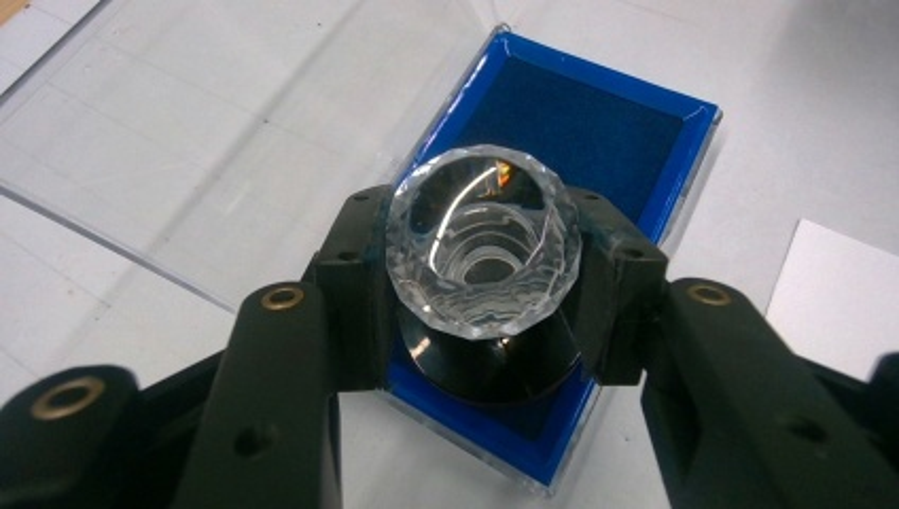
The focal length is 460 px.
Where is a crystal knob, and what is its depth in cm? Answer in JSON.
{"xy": [482, 217], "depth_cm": 10.5}
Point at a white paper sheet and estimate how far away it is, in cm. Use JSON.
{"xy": [834, 300], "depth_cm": 14.3}
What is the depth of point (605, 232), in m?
0.09
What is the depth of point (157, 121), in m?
0.19
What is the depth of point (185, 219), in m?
0.17
